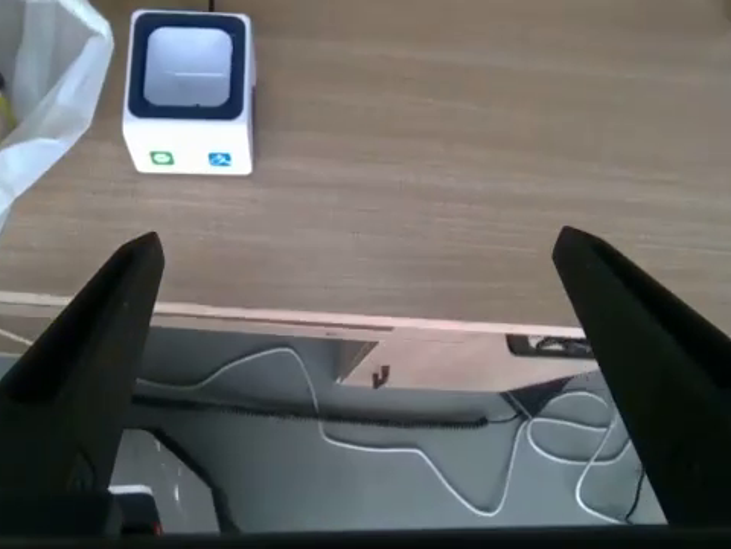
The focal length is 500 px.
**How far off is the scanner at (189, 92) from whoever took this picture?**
Depth: 35.2 centimeters.

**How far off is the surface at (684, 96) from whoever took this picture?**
Depth: 52.5 centimeters.

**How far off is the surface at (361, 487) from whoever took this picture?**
Depth: 105.2 centimeters.

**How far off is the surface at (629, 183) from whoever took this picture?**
Depth: 47.5 centimeters.

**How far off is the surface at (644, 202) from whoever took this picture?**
Depth: 47.2 centimeters.

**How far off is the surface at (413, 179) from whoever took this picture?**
Depth: 43.2 centimeters.

